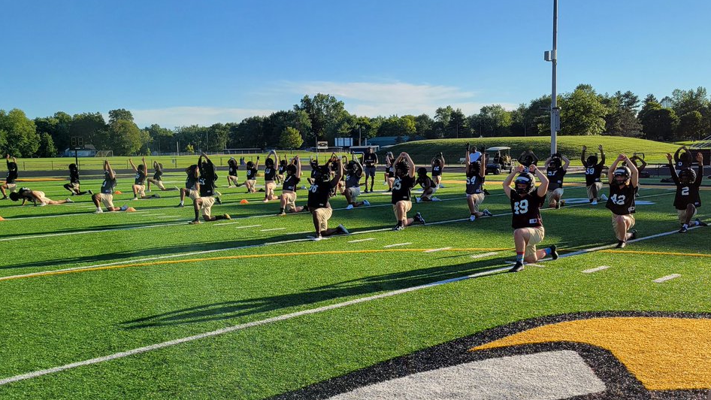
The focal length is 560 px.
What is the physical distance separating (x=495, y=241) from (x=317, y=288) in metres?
5.27

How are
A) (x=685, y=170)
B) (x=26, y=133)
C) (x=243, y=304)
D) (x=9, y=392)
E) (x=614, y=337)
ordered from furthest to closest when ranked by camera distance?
(x=26, y=133) → (x=685, y=170) → (x=243, y=304) → (x=614, y=337) → (x=9, y=392)

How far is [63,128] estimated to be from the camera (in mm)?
74198

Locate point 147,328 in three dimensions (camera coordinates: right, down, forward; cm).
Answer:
(-249, 154, 673)

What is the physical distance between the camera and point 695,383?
15.6ft

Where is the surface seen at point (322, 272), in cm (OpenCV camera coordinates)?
(-55, 124, 949)

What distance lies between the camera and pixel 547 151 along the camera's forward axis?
64.8 metres

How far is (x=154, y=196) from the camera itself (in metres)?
26.1

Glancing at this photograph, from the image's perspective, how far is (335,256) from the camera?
1097 cm

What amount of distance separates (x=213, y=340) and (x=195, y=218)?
36.0 feet

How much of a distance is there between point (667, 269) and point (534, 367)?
200 inches

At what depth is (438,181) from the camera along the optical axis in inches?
939

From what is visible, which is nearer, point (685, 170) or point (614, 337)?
point (614, 337)

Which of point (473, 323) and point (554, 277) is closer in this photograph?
point (473, 323)

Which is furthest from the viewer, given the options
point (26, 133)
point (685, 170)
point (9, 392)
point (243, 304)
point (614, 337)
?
point (26, 133)

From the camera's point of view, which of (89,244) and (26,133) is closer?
(89,244)

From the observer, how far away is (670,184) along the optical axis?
2595cm

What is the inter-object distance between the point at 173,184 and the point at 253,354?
30.9 meters

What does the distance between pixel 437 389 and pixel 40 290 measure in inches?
266

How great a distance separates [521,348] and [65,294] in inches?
262

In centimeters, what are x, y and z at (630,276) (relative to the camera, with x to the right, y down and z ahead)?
(437, 121, 862)

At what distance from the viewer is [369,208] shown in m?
19.4

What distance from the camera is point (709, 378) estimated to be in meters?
4.84
